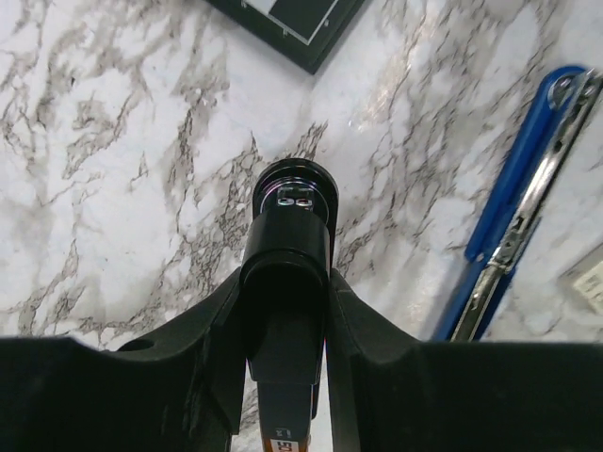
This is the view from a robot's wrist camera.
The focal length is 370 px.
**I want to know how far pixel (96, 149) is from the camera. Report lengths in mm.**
299 mm.

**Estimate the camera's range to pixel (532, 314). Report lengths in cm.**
27.8 cm.

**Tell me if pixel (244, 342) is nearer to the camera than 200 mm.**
Yes.

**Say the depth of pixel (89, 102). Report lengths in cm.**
29.5 cm.

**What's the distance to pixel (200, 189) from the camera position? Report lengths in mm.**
293 mm.

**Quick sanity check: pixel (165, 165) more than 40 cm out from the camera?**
No.

